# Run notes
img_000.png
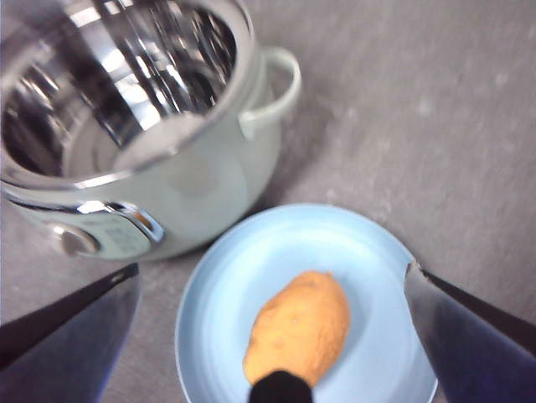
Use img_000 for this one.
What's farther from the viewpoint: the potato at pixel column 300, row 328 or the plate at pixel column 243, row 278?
the plate
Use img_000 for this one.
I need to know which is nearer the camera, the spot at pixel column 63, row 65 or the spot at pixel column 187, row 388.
the spot at pixel column 187, row 388
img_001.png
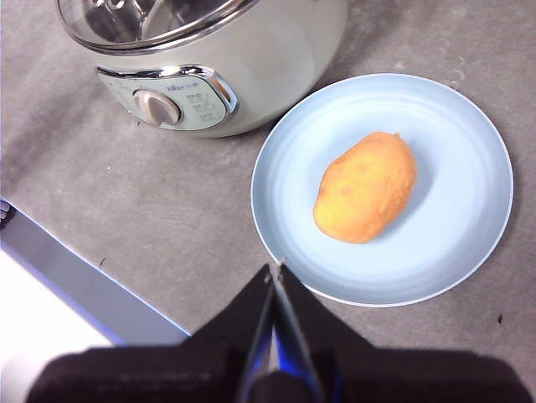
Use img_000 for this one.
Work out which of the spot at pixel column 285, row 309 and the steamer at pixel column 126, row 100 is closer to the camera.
the spot at pixel column 285, row 309
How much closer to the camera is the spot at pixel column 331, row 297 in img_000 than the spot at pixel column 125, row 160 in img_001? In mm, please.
153 mm
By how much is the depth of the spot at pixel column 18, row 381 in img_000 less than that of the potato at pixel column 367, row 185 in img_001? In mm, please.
192 mm
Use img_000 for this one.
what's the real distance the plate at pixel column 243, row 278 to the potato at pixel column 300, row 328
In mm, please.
around 95 mm
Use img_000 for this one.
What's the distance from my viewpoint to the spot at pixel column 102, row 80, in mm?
around 378 mm
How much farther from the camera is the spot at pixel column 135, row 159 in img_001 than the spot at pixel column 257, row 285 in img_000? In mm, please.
87 mm
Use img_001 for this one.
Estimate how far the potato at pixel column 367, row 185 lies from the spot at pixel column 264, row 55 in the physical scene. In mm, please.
around 127 mm
